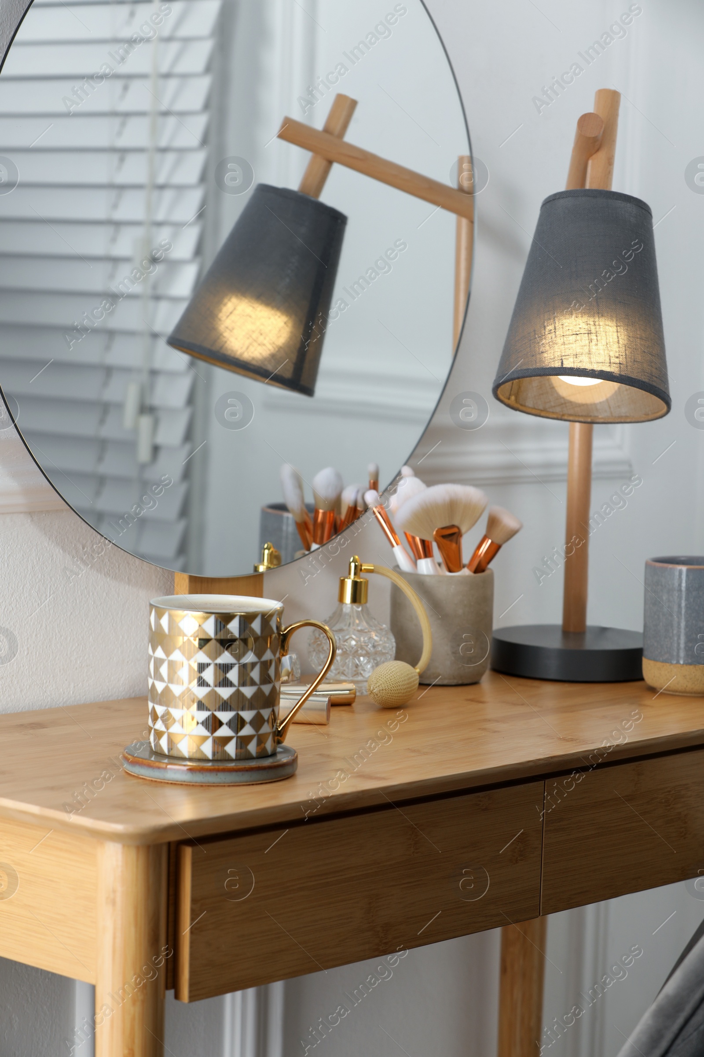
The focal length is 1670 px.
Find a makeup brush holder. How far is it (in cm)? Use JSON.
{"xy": [448, 626], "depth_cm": 122.1}
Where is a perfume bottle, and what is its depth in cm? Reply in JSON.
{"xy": [353, 634], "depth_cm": 121.1}
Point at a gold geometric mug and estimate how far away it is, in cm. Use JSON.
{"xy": [218, 675], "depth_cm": 95.8}
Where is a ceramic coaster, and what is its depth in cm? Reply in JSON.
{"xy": [209, 769], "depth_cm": 95.5}
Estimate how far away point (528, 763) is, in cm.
102.2
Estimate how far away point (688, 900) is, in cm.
163.1
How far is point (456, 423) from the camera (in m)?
1.374
